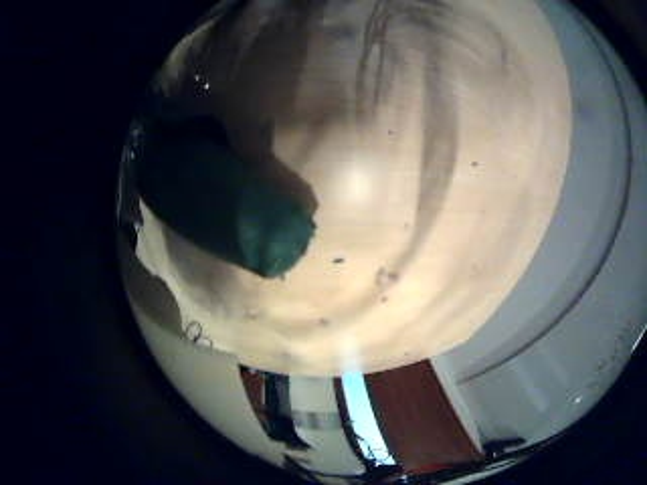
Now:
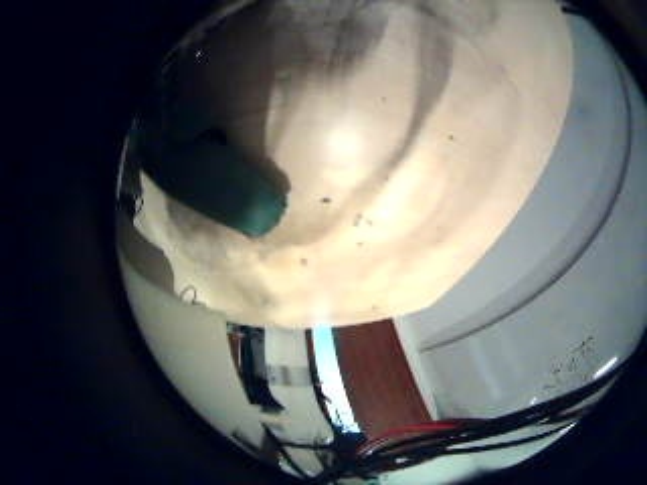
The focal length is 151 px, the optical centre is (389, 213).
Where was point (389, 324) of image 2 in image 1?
[425, 365]
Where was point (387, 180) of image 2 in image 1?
[413, 227]
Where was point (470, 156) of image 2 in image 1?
[495, 183]
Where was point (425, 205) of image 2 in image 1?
[457, 245]
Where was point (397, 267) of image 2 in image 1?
[431, 313]
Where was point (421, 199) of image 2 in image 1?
[452, 239]
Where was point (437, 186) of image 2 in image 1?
[467, 223]
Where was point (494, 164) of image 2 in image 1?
[519, 184]
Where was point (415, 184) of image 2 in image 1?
[444, 226]
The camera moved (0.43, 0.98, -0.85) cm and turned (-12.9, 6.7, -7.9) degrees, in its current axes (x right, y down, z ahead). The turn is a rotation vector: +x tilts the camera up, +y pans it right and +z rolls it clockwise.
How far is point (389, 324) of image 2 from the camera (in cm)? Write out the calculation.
Same point in image 1: (425, 365)
Lens distortion: too large to triangulate
Depth by eye ~ 119.3 cm
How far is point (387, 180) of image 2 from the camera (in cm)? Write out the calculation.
Same point in image 1: (413, 227)
Lens distortion: small
With the camera's turn undone = (413, 227) rotated by (12.9, -6.7, 7.9) degrees = (395, 195)
Parallax in y = 195 - 180 = 15 px
Pixels from centre = 195 - 213 = -18 px
Depth = (focal length * move down - pixels from centre * move ahead) / parallax = (151 * 0.98 - (-18) * (-0.85)) / 15 = (147.98 - 15.3) / 15 = 132.68 / 15 = 8.8 cm
